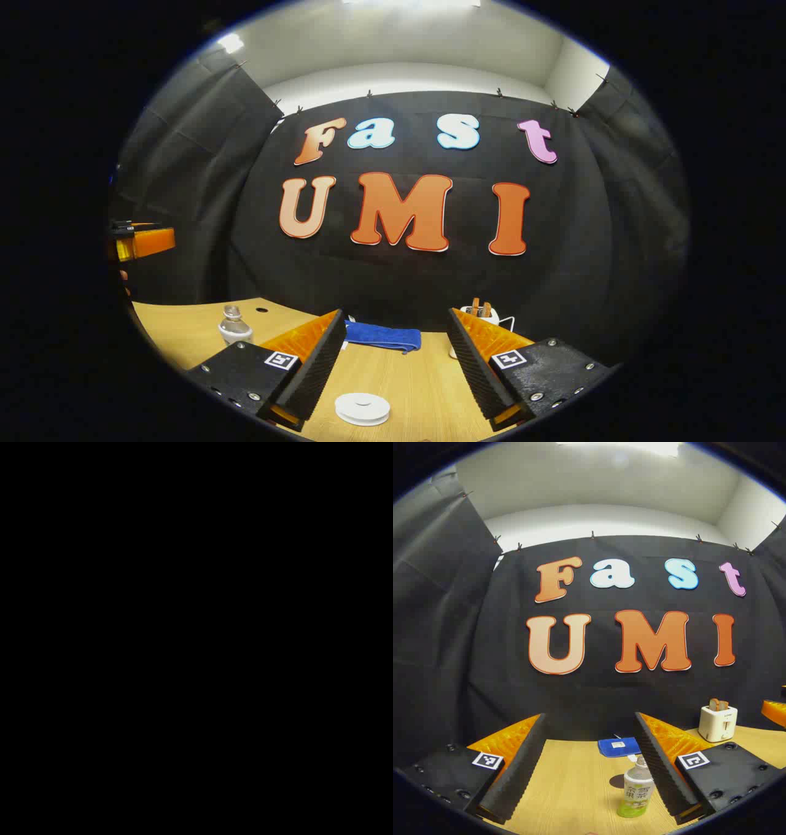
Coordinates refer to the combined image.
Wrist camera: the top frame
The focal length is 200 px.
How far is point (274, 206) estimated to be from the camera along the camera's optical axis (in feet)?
2.538

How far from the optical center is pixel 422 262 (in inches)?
24.24

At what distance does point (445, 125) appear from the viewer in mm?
732

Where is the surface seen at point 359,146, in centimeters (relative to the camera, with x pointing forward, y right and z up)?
(78.9, -15.8, 40.2)

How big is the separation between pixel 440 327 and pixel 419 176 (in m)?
0.619

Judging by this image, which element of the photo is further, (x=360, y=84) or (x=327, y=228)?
(x=360, y=84)

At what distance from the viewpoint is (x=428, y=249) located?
24.25 inches

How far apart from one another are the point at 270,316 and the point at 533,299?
942 mm

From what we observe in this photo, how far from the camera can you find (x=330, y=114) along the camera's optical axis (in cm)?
89.4

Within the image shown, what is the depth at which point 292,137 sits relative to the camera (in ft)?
2.965

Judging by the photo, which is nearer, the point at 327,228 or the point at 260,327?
the point at 260,327

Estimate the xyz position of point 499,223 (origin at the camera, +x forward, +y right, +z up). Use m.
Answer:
(0.578, 0.344, 0.011)

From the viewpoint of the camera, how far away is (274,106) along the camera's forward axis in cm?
97.6

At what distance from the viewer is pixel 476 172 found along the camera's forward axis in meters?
0.643

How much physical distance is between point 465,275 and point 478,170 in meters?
0.417

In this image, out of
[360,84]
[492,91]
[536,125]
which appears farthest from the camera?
[360,84]

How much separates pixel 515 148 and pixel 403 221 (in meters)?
0.579
